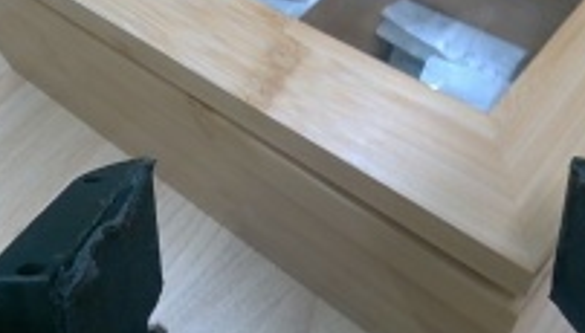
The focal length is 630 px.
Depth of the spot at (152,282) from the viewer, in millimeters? 100
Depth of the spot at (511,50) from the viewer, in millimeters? 176
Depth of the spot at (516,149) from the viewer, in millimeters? 116
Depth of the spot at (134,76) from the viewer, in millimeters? 167
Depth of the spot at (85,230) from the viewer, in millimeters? 82
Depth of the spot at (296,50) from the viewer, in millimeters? 135
